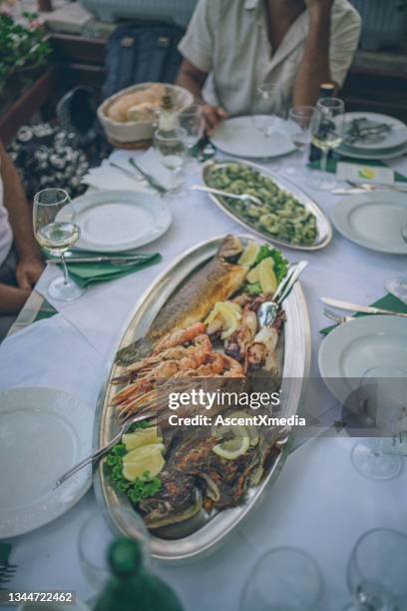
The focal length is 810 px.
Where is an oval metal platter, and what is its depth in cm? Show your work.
Position in the image: (107, 421)
Endpoints: (173, 562), (238, 236)
Size in pixels = √((238 - 173)² + (562 - 236)²) = 332 px
Physical size ≈ 54.8 cm
Distance from the camera = focal length × physical size / size in pixels = 810 × 54.8 / 332 = 133.7 cm
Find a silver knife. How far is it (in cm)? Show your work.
Position in the image: (100, 259)
Endpoints: (47, 261), (149, 257)
Size in pixels = √((149 - 47)² + (261 - 257)²) = 102 px
Physical size ≈ 20.5 cm
Distance from the camera = focal length × physical size / size in pixels = 810 × 20.5 / 102 = 162.8 cm
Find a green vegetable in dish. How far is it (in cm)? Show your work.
Position in the image: (272, 207)
Endpoints: (213, 168), (315, 239)
Size in pixels = √((315 - 213)² + (239 - 168)²) = 124 px
Physical size ≈ 26.8 cm
Distance from the camera = focal length × physical size / size in pixels = 810 × 26.8 / 124 = 175.1 cm
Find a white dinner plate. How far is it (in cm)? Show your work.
Position in the image: (119, 220)
Endpoints: (58, 218), (170, 217)
Size in pixels = √((170 - 58)² + (218 - 217)²) = 112 px
Physical size ≈ 24.1 cm
Distance from the camera = focal length × physical size / size in pixels = 810 × 24.1 / 112 = 174.3 cm
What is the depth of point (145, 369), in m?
1.368
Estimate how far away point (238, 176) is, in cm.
186.9
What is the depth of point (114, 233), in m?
1.716
